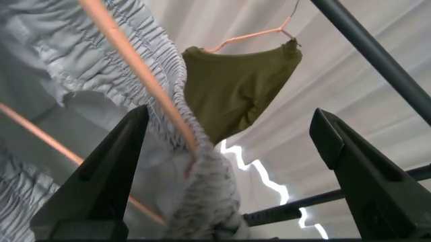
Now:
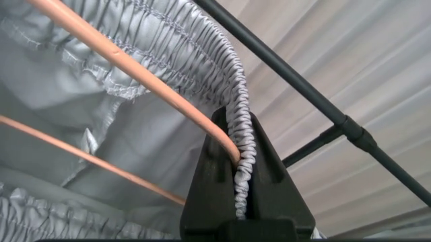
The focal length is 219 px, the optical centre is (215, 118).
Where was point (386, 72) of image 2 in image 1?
out of view
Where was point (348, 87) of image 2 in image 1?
out of view
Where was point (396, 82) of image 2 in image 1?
out of view
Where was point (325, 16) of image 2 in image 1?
out of view
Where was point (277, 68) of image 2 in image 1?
[397, 77]
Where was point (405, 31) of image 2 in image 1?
out of view
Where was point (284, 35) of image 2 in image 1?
[378, 31]
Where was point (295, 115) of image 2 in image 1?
[371, 123]
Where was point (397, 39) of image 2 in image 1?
out of view
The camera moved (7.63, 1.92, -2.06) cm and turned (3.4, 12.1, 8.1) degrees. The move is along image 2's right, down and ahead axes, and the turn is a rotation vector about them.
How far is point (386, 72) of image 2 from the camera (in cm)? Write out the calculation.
In image 1: out of view, so can't triangulate
Depth ≈ 94.2 cm
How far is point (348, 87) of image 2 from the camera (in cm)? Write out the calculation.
In image 1: out of view, so can't triangulate
Depth ≈ 101.7 cm
